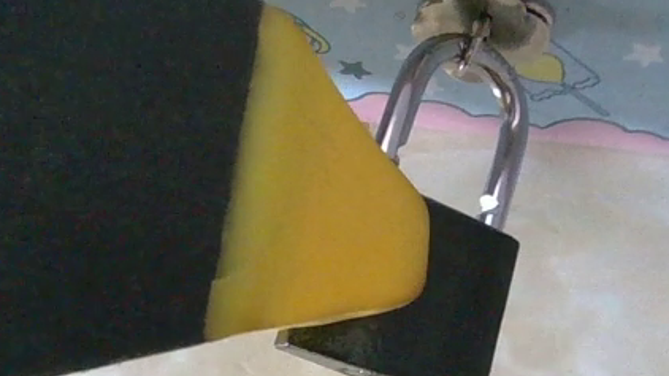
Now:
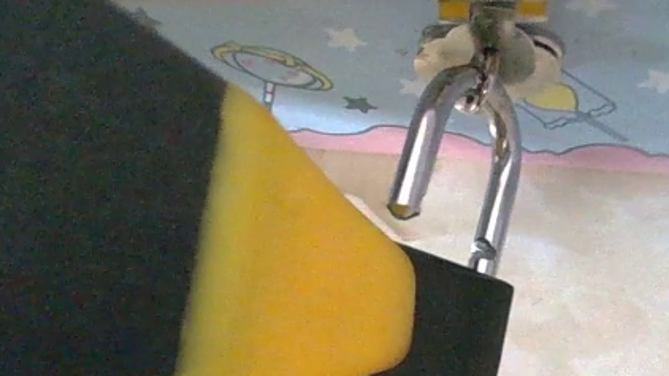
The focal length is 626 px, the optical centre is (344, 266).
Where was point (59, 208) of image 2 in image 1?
moved
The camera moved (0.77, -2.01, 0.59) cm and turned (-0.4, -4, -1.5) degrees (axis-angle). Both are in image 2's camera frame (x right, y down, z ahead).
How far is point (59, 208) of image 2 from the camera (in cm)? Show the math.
Same point in image 1: it moved, so can't triangulate
Depth ≈ 4.9 cm
